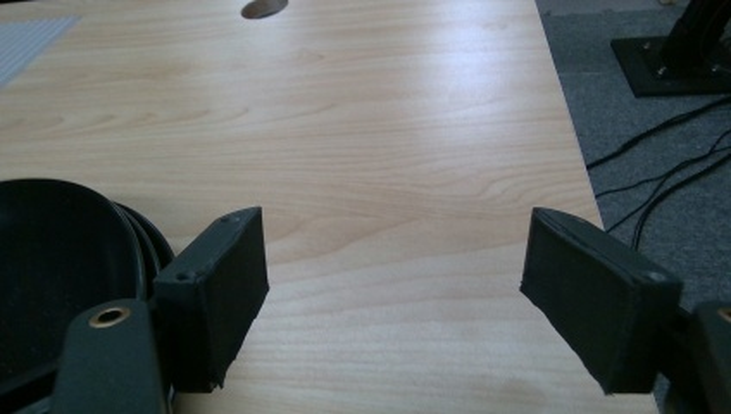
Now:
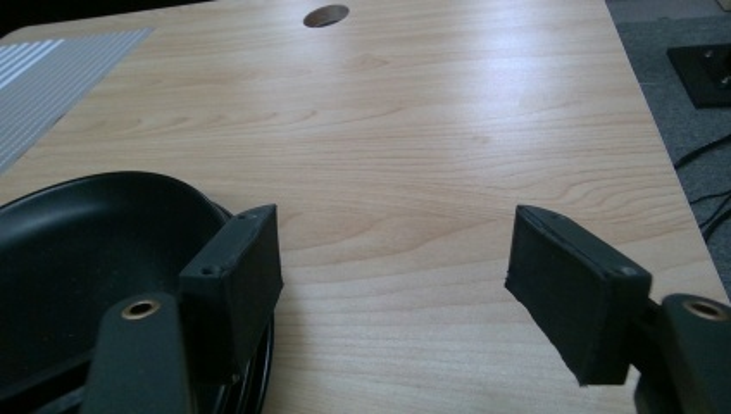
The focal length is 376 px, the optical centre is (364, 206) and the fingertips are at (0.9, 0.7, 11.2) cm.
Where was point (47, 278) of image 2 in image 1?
out of view
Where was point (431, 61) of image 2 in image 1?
[367, 56]
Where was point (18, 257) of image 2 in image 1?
out of view
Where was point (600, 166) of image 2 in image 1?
[520, 162]
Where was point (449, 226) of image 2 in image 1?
[373, 226]
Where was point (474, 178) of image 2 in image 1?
[401, 176]
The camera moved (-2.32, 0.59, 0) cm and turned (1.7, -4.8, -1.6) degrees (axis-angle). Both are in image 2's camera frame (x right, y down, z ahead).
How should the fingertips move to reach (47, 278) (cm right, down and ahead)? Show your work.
Match in image 1: out of view, so can't triangulate
Estimated depth ≈ 19.8 cm
Right of the camera ≈ -16.9 cm
Down from the camera ≈ 3.8 cm
Offset = (right, down, depth) - fingertips = (-16.9, 3.8, 19.8) - (0.9, 0.7, 11.2) = (-17.8, 3.1, 8.6) cm
Between the fingers? no
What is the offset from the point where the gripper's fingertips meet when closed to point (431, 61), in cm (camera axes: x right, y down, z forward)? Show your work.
Match in image 1: (367, 56)
Lens distortion: small
Corrected for the turn = (367, 56) rotated by (-1.7, 4.8, 1.6) degrees = (402, 69)
Disparity in x = 402 - 431 = -29 px
Pixels from centre = 402 - 364 = 38 px
Depth = (focal length * move right - pixels from centre * move ahead) / disparity = (376 * (-2.32) - 38 * 0) / (-29) = (-872.32 - 0) / (-29) = -872.32 / (-29) = 30.1 cm
Right of the camera = (x - centre x) * depth / focal length = (431 - 364) * 30.1 / 376 = 5.4 cm
Down from the camera = (y - centre y) * depth / focal length = (61 - 206) * 30.1 / 376 = -11.6 cm
Offset = (right, down, depth) - fingertips = (5.4, -11.6, 30.1) - (0.9, 0.7, 11.2) = (4.5, -12.3, 18.9) cm
Between the fingers? no
